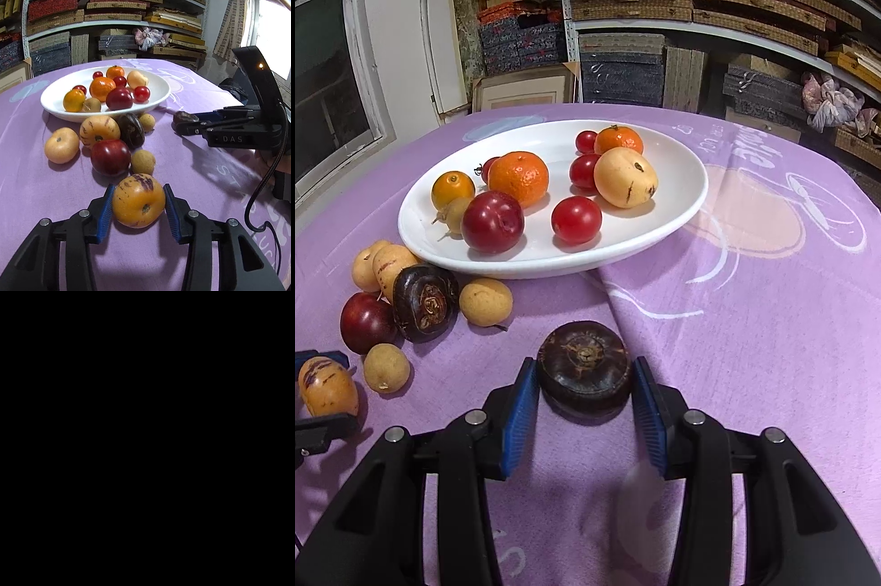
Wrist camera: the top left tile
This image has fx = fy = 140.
Does the red plum located at x=110, y=157 fit in 60 mm of space side to side? Write 1 for yes and 0 for no.
1
Distance between the peach-coloured fruit located at x=61, y=145 and the dark fruit located at x=131, y=133 please
Give it in millimeters. A rough figure will do.
79 mm
the depth at the dark fruit located at x=131, y=133? Give it in millimeters. A rough figure will do.
150 mm
Quick one: depth of the red plum located at x=110, y=157? Give it in millimeters. A rough figure will do.
121 mm
